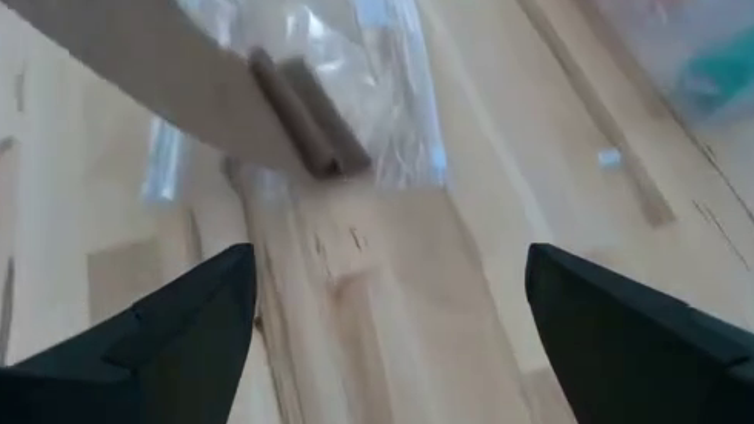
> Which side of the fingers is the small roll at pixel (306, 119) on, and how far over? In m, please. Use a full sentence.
Taken left-right from the claw, the small roll at pixel (306, 119) is located 0.039 metres left.
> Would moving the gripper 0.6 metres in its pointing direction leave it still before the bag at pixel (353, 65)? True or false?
false
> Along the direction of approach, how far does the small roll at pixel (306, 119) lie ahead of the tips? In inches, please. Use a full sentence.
Moving straight along its axis, the tool tip reaches the level of the small roll at pixel (306, 119) after 8.8 inches.
